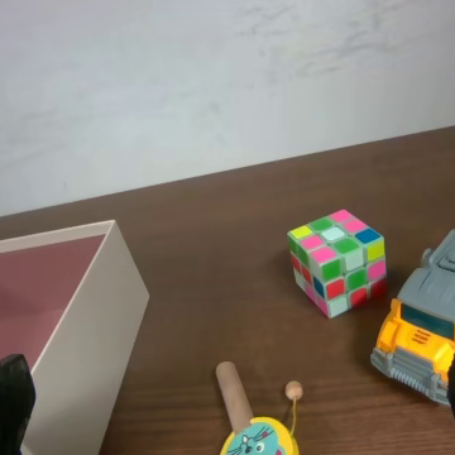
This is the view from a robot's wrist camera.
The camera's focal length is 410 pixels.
Looking down from my wrist, is the yellow toy truck seen at (451,315) off to my left?
Answer:
No.
How far ahead of the fingertips is the yellow toy truck seen at (451,315), measured along the gripper's pointing direction (m)?
Answer:
0.112 m.
Should you shift left or right to be lined up with the multicoloured puzzle cube seen at (336,245)?
Answer:
Right.
